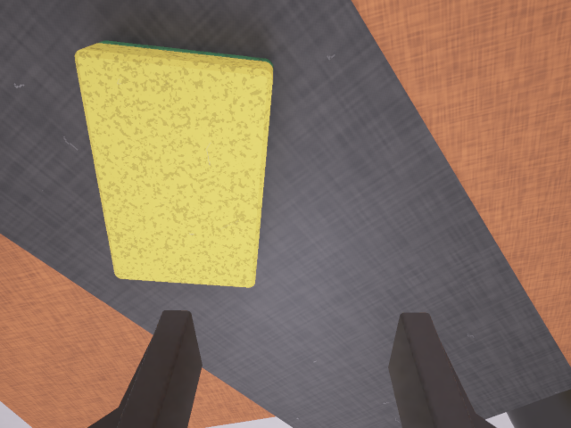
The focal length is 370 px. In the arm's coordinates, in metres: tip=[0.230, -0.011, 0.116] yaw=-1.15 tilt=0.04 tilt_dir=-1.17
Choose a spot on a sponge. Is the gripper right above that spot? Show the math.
Sponge: at (178, 159)
Spot straight below the gripper: (287, 176)
Gap right in the picture ≈ -0.047 m
Gap up in the picture ≈ 0.022 m
Picture right, in the arm's axes = (cos(yaw), sin(yaw)) = (cos(-1.15), sin(-1.15)) = (0.408, -0.913)
Picture up, in the arm's axes = (-sin(yaw), cos(yaw)) = (0.913, 0.408)
Move = gap right · picture right + gap up · picture up = -0.047 · (0.408, -0.913) + 0.022 · (0.913, 0.408) = (0.001, 0.052) m
Target = tip + move = (0.230, -0.011) + (0.001, 0.052) = (0.231, 0.041) m
Distance to move = √(0.001² + 0.052²) = 0.052 m
Lined up (within 0.02 m)? 0.052 ≥ 0.02, so no
